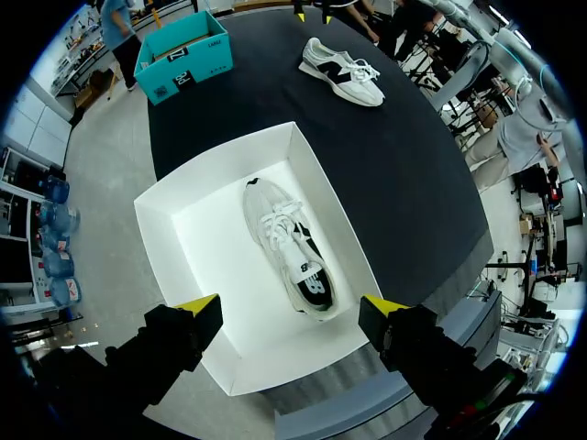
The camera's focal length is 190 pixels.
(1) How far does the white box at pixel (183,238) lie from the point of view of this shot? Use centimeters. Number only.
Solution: 37.9
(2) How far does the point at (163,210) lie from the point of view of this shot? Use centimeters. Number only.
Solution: 33.6
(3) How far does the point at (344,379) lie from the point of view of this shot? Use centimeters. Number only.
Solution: 37.3
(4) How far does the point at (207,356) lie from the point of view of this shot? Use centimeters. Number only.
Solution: 25.0
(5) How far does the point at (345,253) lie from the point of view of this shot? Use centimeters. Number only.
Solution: 34.2
